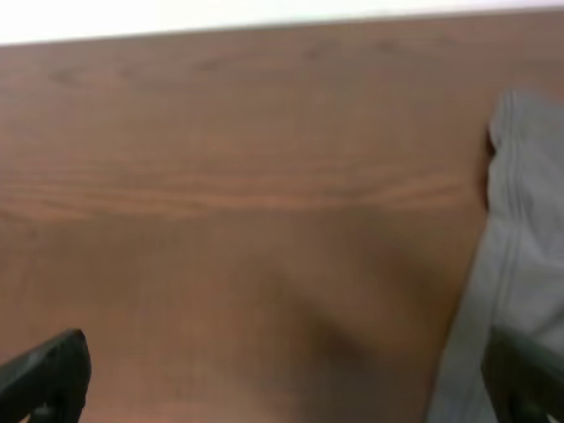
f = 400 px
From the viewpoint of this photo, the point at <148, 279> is 30.6 cm away.
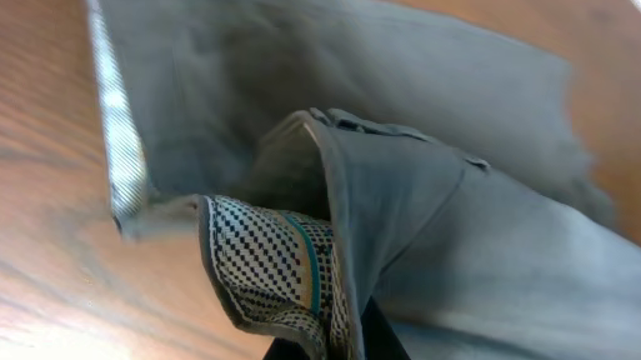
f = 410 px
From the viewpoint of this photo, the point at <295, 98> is 33.0 cm away.
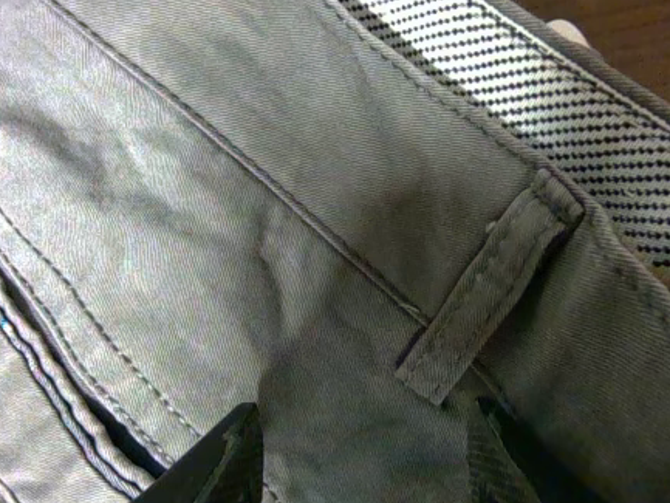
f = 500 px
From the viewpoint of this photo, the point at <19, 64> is 14.7 cm away.
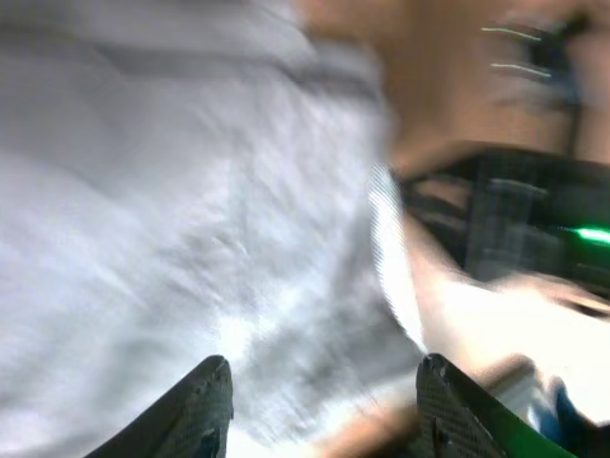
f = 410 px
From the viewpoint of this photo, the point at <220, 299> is 27.3 cm away.
